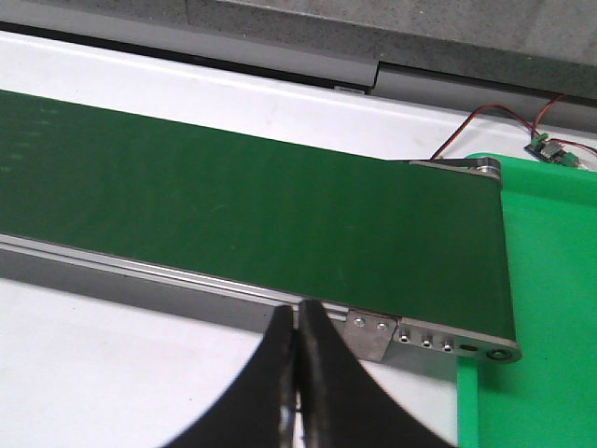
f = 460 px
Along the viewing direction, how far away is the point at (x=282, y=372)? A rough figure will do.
8 cm
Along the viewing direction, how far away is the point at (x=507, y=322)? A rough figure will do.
31 cm
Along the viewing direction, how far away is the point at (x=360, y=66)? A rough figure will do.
55 cm
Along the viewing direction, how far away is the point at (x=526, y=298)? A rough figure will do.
40 cm
